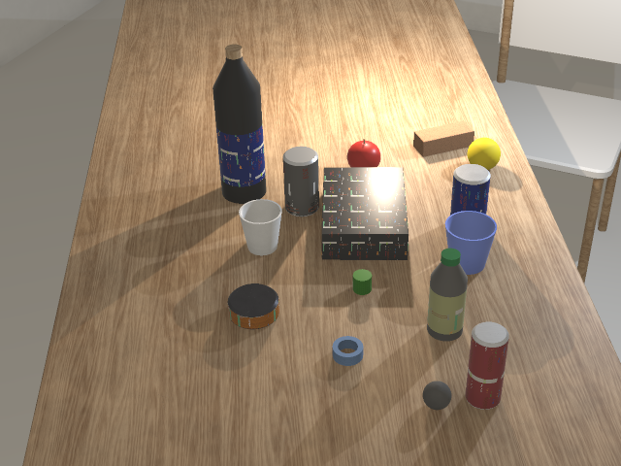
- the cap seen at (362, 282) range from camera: 166 cm
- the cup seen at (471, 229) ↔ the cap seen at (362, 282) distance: 23 cm
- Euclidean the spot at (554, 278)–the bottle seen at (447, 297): 28 cm
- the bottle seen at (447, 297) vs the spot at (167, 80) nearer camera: the bottle seen at (447, 297)
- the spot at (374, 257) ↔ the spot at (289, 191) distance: 21 cm
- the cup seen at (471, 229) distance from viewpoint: 174 cm
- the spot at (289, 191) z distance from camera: 184 cm
